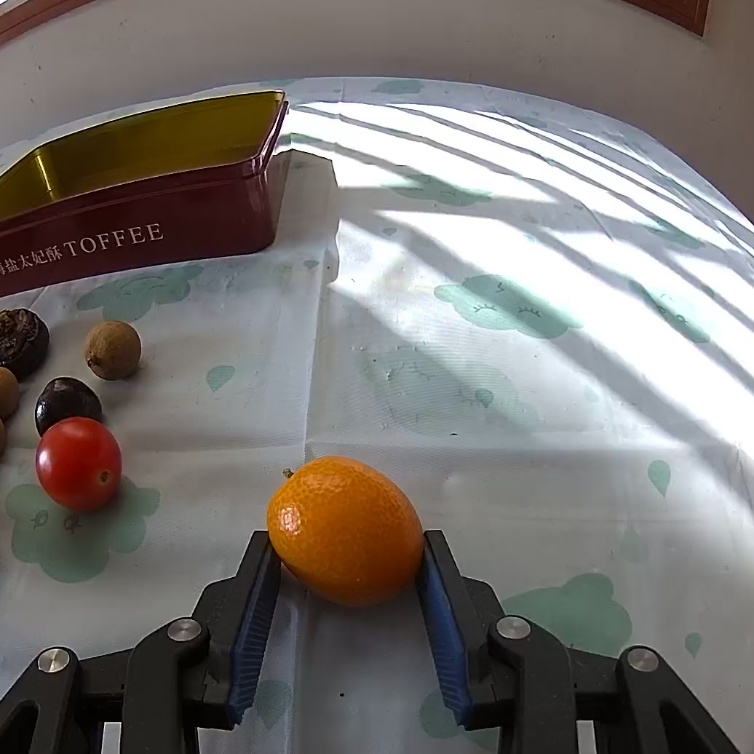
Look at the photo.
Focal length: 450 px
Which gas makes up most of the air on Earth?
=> Nitrogen
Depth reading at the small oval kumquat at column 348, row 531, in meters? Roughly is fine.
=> 0.10
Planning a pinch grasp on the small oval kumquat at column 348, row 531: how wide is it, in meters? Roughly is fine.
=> 0.03
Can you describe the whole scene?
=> A table is covered with a pale cloth printed with green clouds and drops, and bright sunlight casts striped shadows across it. An open dark red tin stands at the upper left, with a small red tomato and several brown and dark round items in front of it. At the bottom, a black gripper with blue pads has an orange fruit between its fingers.
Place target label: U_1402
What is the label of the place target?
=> U_1402
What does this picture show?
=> A two-fingered gripper holds a small orange fruit above a table with a patterned cloth, with other small round items and an open tin nearby.
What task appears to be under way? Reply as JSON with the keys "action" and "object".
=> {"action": "picking up or holding with a gripper", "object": "small orange fruit"}
